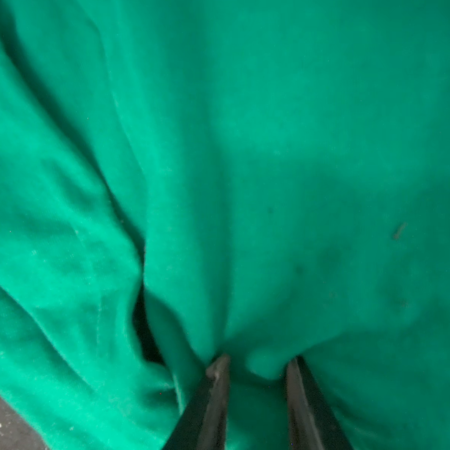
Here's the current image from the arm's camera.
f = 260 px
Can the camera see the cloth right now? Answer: Yes
